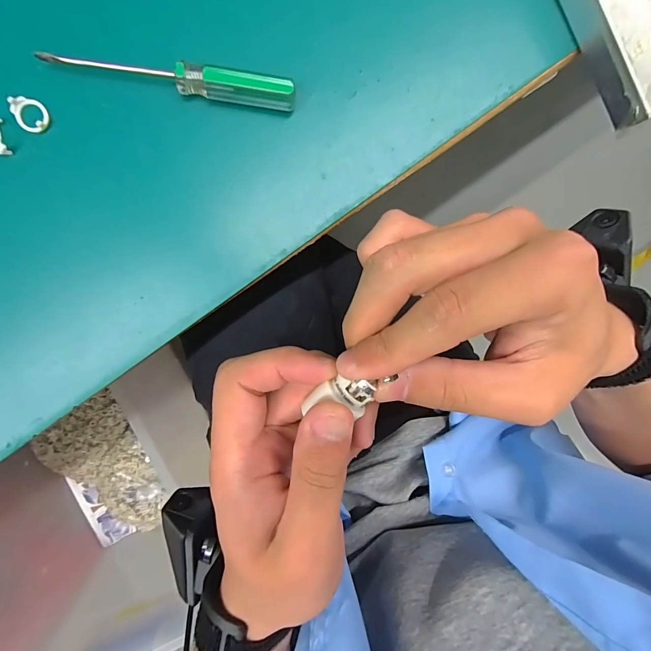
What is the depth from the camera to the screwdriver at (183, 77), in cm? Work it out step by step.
Edges: (34, 54), (294, 97)
Real size parallel to the image plane ≈ 12.6 cm
Size in the image = √((294 − 34)² + (97 − 54)²) = 264 px
Focal length ≈ 350 px
Depth = focal length × real size / size in the image = 350 × 12.6 / 264 = 16.7 cm
